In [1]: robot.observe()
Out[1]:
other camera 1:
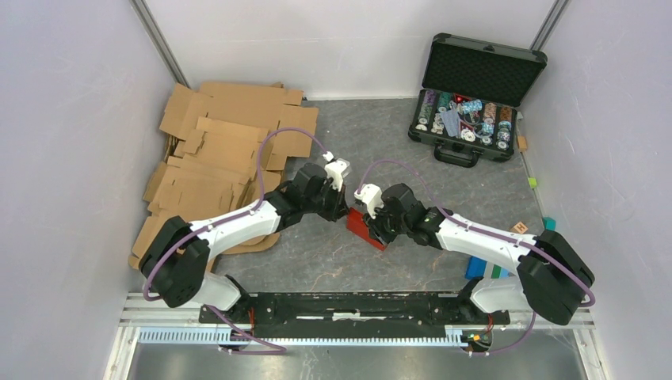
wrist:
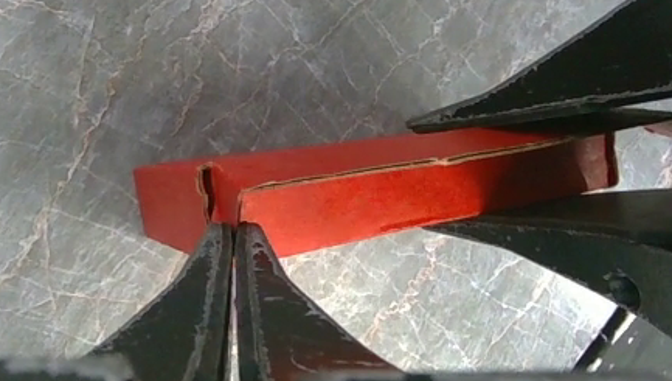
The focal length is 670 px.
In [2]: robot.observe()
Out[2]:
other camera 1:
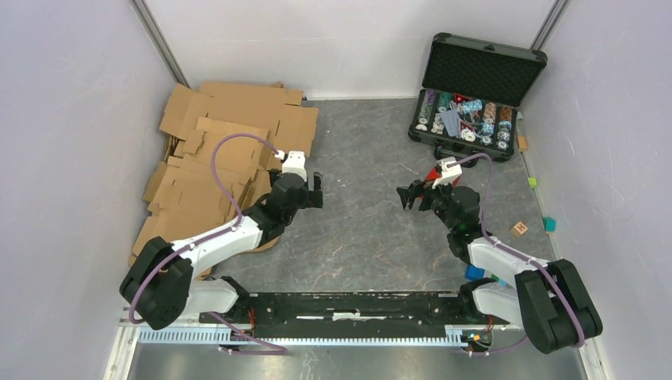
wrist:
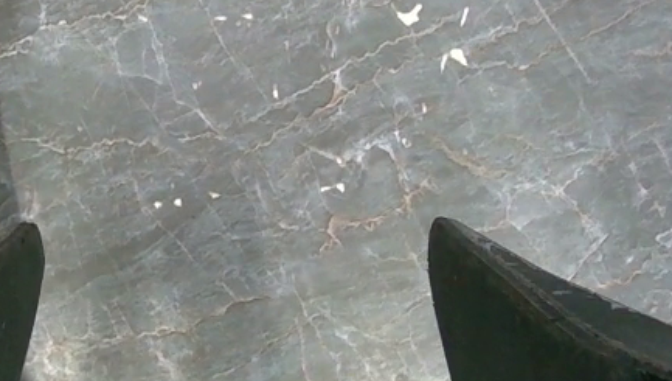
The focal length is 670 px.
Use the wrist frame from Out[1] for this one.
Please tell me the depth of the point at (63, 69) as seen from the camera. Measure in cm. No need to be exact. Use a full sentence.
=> Seen from the camera, the point at (63, 69) lies at a depth of 21 cm.
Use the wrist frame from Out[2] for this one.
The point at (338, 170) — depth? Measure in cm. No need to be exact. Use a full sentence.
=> Looking through the camera, the point at (338, 170) is about 26 cm away.
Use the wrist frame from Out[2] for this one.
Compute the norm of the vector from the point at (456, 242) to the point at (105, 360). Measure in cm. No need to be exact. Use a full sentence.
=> The straight-line distance between the point at (456, 242) and the point at (105, 360) is 15 cm.
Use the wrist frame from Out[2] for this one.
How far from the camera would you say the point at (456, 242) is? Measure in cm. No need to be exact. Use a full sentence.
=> Looking through the camera, the point at (456, 242) is about 14 cm away.
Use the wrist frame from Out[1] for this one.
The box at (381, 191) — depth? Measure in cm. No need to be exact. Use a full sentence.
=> Relative to the camera, the box at (381, 191) sits at a depth of 17 cm.
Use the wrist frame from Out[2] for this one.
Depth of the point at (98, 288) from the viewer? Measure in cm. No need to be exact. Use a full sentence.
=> The point at (98, 288) appears at a camera distance of 23 cm.
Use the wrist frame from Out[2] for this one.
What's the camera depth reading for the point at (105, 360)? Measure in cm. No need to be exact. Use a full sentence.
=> The scene depth at the point at (105, 360) is 23 cm.
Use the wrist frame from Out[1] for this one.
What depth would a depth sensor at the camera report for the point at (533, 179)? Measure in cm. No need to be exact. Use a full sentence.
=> The point at (533, 179) sits 20 cm from the camera.
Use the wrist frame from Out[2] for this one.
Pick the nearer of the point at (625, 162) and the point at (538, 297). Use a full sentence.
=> Comparing the point at (625, 162) and the point at (538, 297), the smaller distance from the camera belongs to the point at (538, 297).
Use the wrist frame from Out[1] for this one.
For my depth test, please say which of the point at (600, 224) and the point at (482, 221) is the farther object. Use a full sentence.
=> Of the point at (600, 224) and the point at (482, 221), the one sitting further away is the point at (482, 221).
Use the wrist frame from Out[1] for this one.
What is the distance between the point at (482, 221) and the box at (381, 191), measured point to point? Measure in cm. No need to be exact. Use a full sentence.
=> In the real scene, the point at (482, 221) and the box at (381, 191) are separated by 3 cm, point to point.
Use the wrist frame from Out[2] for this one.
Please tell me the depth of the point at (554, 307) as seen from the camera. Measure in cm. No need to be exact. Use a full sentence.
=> From where the picture was taken, the point at (554, 307) is about 10 cm away.
